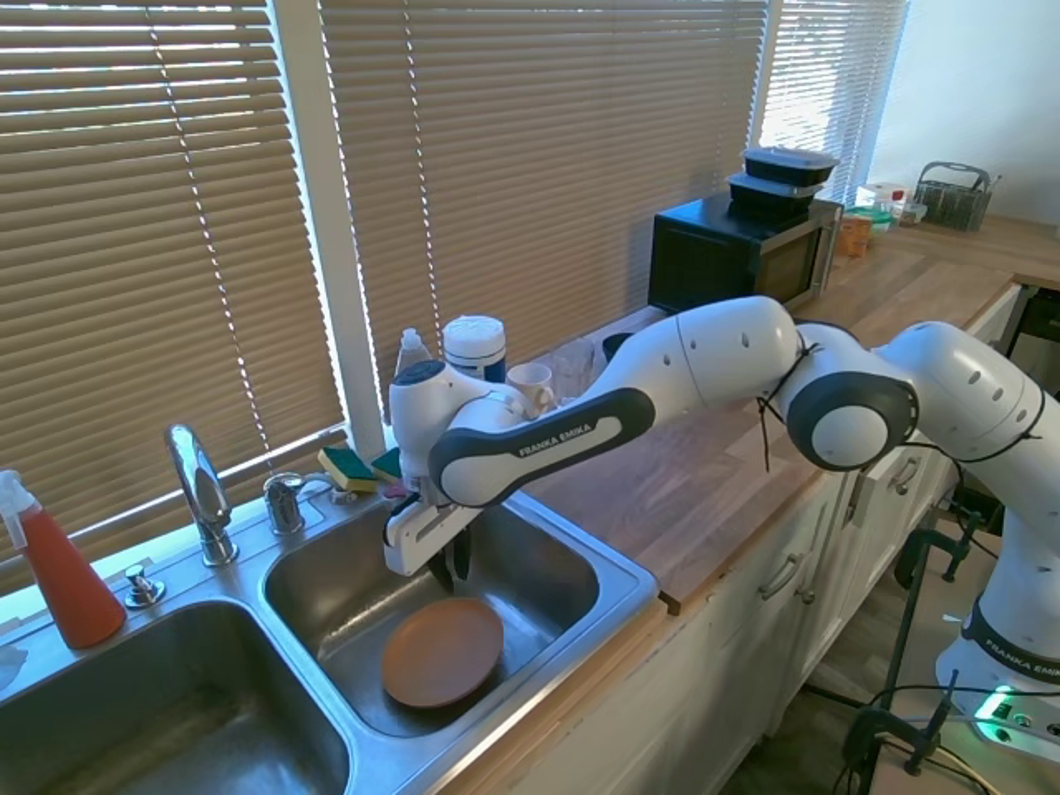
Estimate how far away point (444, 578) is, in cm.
94.9
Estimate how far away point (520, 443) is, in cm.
71.1
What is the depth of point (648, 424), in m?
0.709
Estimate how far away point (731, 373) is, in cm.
69.4
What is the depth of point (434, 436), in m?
0.814
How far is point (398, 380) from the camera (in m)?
0.813
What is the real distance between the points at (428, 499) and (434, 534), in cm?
5.9
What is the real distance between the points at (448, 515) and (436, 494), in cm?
6.3
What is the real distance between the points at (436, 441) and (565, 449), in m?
0.186
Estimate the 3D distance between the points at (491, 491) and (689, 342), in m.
0.268
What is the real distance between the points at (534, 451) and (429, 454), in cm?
17.3
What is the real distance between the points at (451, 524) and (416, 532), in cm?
6.7
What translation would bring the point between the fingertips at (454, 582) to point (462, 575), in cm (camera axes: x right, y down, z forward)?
1.2, -1.0, 0.0
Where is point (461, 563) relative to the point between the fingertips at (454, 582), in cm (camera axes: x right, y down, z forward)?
1.1, -3.0, -1.1
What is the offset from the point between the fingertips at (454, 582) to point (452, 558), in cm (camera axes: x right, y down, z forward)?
-0.2, -3.5, -0.4
